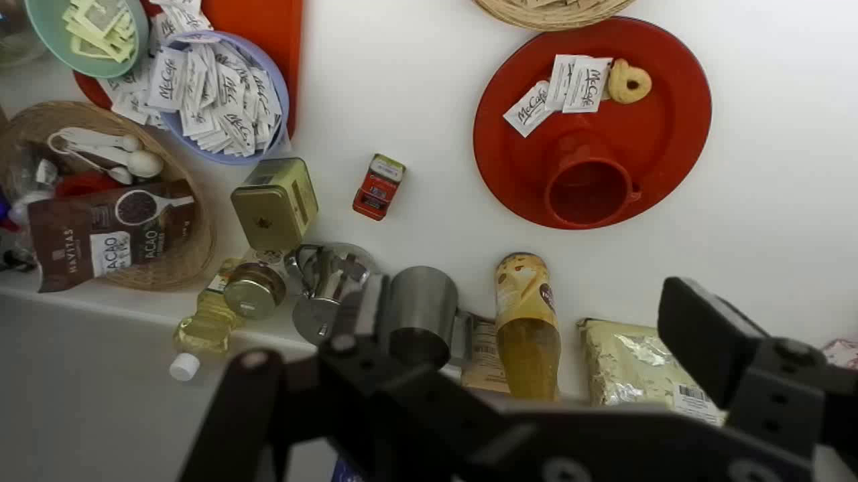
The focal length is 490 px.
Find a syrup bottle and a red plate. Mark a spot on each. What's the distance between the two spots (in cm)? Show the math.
Syrup bottle: pixel (526, 328), depth ~ 56.8 cm
Red plate: pixel (677, 134), depth ~ 55.3 cm
Difference across the image ~ 27.7 cm
Depth difference = 56.8 - 55.3 = 1.5 cm
Total distance = sqrt(difference across the image**2 + depth difference**2) = sqrt(27.7**2 + 1.5**2) = 27.7 cm
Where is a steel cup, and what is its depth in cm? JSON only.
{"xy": [422, 308], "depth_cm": 66.5}
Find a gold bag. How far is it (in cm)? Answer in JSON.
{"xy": [637, 364], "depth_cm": 70.4}
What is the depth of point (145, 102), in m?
0.601
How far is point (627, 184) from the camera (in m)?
0.521
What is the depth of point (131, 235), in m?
0.634
